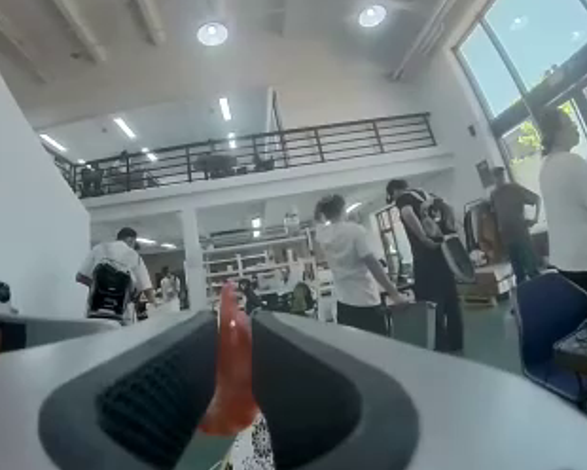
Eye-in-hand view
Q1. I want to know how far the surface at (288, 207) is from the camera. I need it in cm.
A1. Approximately 574.5 cm.

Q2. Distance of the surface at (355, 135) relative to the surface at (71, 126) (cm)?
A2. Approximately 655.1 cm.

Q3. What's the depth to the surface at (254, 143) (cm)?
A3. Approximately 558.6 cm.

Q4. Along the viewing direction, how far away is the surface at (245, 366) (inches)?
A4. Approximately 4.3 in.

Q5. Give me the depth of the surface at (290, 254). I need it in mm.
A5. Approximately 5246 mm.

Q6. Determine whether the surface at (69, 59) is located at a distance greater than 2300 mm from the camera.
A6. Yep.

